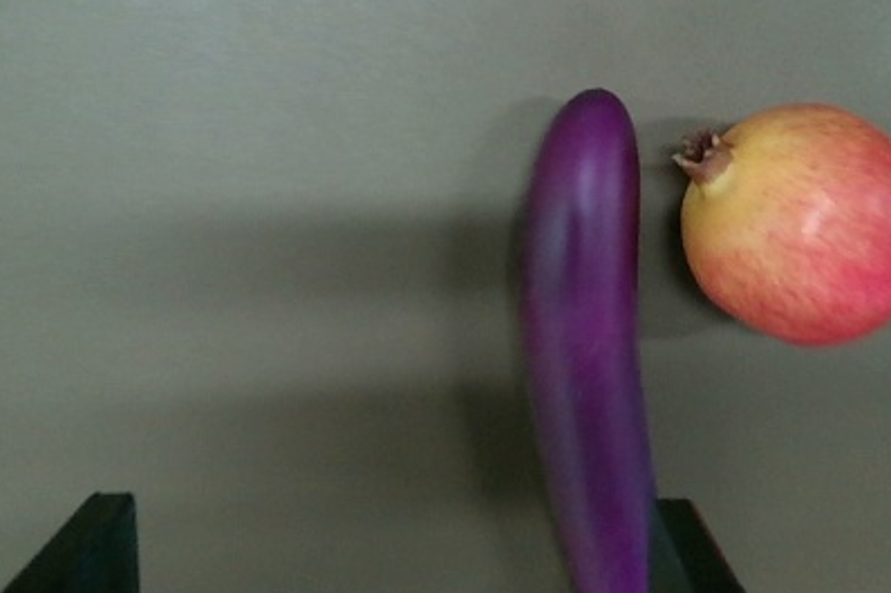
Does the pomegranate appear on the left or right relative to the tool tip?
[A] right
[B] left
[A]

Side of the eggplant with respect to the end effector: left or right?
[A] left
[B] right
[B]

I want to know how far the pomegranate is from the camera.
[A] 44.4 centimetres
[B] 25.8 centimetres
[B]

How far must the jaws travel forward to reach the level of the eggplant?
[A] 7.4 centimetres
[B] 12.6 centimetres
[C] 21.6 centimetres
[D] 4.3 centimetres
[B]

To get the pomegranate straight ahead of the gripper, up or down in its camera view?
[A] down
[B] up
[B]

